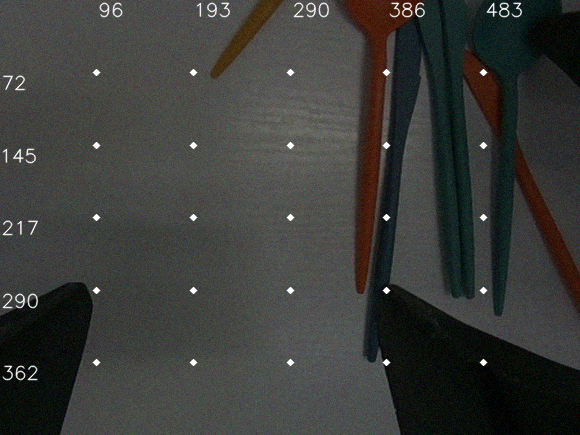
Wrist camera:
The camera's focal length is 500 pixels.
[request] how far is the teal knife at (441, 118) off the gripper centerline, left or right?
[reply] right: 10.4 cm
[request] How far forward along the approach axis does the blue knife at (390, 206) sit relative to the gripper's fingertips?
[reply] 9.6 cm
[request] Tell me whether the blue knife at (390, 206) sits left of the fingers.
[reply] no
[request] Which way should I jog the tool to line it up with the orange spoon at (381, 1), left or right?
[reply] right
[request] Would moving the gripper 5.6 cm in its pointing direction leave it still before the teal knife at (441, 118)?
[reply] yes
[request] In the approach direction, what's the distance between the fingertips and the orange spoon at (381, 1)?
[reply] 15.5 cm
